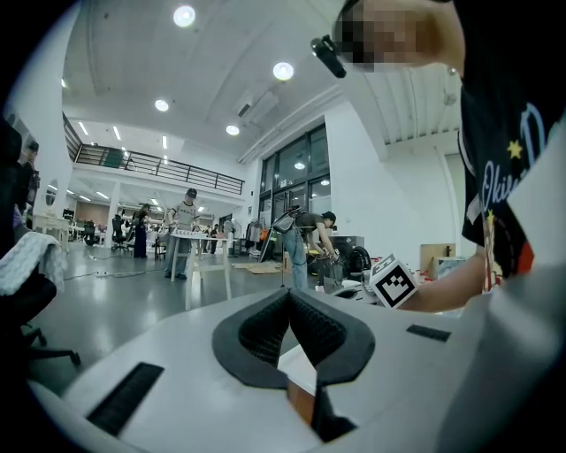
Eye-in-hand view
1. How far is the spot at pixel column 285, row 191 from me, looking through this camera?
The camera is 4.5 meters from the spot at pixel column 285, row 191.
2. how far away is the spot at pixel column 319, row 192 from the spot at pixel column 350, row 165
About 1.1 meters, straight-line.
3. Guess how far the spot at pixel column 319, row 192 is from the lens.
Around 3.6 meters.
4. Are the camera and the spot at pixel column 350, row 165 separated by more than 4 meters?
no
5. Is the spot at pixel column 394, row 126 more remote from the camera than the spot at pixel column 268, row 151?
no
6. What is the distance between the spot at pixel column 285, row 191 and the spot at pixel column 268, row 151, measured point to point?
approx 2.1 meters
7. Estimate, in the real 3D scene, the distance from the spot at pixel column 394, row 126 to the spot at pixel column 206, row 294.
3.8 meters
